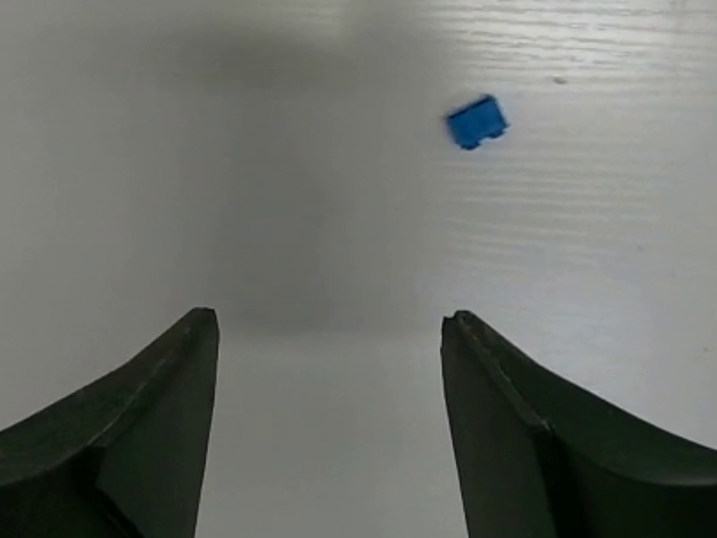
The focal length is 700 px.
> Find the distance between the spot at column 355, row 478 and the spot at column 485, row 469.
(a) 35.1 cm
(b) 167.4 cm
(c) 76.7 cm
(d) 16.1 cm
(d) 16.1 cm
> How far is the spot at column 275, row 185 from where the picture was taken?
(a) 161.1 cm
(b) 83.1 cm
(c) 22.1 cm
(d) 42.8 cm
(c) 22.1 cm
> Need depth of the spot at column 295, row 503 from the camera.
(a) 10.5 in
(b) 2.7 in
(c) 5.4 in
(a) 10.5 in
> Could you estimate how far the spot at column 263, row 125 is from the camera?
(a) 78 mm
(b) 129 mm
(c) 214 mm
(c) 214 mm
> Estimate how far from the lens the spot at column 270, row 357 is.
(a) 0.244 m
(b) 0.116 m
(a) 0.244 m
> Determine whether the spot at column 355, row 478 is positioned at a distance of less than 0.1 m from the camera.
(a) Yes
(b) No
(b) No
